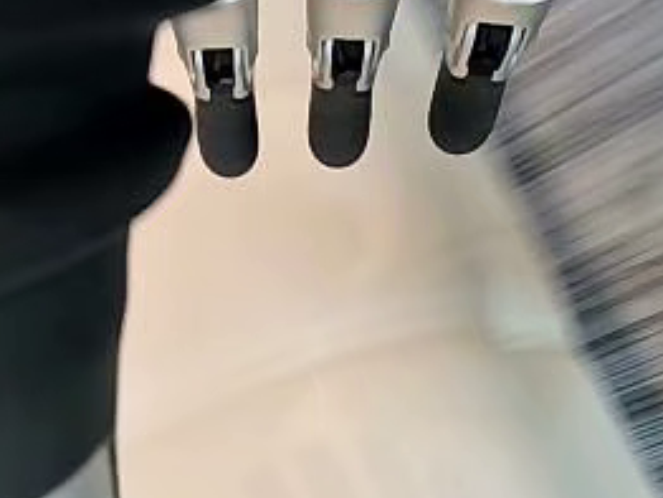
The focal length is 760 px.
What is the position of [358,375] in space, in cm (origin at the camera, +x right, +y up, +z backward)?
(0.9, -4.6, -27.8)

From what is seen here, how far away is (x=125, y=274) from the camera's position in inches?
2.54

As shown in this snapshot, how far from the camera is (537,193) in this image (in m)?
0.615

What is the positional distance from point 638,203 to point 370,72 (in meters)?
0.469

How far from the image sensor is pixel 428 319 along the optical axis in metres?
0.317

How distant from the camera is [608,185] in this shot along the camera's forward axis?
59.0 centimetres

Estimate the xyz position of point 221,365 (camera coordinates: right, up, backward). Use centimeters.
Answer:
(-3.9, -4.1, -27.0)

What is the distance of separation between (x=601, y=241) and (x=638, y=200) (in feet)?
0.130

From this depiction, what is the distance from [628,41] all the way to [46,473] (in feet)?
2.005

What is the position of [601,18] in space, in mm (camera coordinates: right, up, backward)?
(208, 179, -604)

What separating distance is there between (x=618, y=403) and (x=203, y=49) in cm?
51.2

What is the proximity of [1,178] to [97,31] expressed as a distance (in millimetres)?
12

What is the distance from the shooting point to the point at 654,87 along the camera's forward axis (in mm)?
580

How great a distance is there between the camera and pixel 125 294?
0.215ft

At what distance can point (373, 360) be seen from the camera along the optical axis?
11.17 inches

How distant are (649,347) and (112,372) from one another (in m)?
0.565

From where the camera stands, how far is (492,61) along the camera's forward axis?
0.148 metres

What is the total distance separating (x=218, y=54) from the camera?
0.149m
